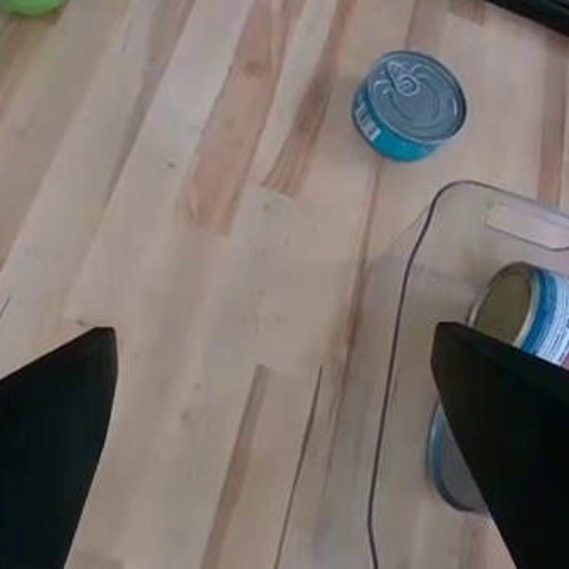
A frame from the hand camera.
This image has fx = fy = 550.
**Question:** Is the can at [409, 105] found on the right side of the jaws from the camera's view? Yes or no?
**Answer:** Yes.

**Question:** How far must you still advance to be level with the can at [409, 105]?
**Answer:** Approx. 0.349 m.

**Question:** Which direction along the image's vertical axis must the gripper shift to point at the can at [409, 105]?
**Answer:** Move the hand up.

